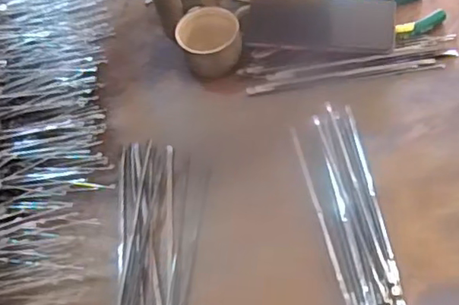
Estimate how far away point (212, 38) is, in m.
0.540
